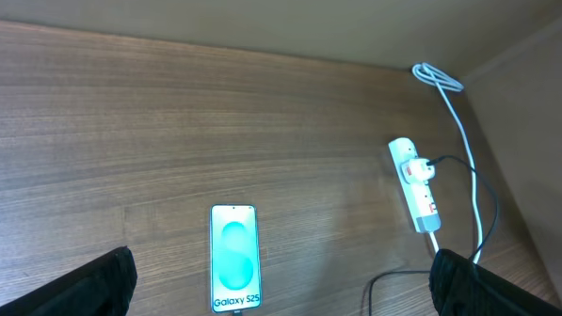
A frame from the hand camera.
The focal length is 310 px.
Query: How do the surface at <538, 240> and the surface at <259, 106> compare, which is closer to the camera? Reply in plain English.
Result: Between the surface at <538, 240> and the surface at <259, 106>, the one that comes first in depth is the surface at <259, 106>.
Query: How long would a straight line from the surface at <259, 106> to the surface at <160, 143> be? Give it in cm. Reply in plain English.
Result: Taking depth into account, the surface at <259, 106> and the surface at <160, 143> are 18.7 cm apart.
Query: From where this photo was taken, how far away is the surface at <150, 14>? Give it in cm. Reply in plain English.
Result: The estimated depth of the surface at <150, 14> from the camera is 47.1 cm.
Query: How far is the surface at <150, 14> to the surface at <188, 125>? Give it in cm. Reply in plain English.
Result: The vector from the surface at <150, 14> to the surface at <188, 125> has a length of 18.0 cm.
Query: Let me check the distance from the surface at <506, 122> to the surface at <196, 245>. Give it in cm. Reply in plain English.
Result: The surface at <506, 122> and the surface at <196, 245> are 87.0 cm apart.
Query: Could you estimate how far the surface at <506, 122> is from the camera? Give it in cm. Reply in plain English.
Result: The camera is separated from the surface at <506, 122> by 82.2 cm.
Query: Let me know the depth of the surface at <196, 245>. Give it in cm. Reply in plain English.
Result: Looking through the camera, the surface at <196, 245> is about 42.6 cm away.
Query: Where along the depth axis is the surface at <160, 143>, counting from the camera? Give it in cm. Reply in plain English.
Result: The camera sees the surface at <160, 143> at a depth of 45.7 cm.
